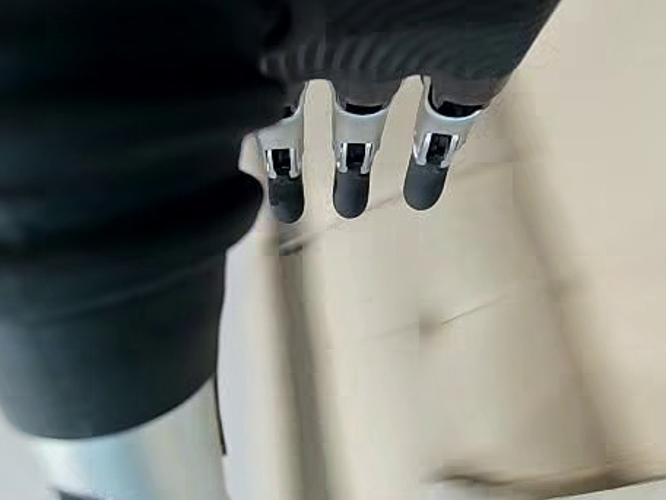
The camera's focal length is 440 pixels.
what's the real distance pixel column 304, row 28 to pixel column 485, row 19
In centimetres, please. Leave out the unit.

3.3

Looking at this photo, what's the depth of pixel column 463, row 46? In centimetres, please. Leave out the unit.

8.1

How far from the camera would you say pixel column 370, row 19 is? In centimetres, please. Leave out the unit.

6.7

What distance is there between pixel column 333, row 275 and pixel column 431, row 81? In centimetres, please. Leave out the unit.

64.0

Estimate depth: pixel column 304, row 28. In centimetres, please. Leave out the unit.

6.3

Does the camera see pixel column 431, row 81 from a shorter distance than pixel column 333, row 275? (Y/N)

Y.

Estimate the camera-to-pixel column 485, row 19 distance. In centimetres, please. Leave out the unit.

7.5

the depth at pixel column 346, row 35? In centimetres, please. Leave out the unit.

6.9

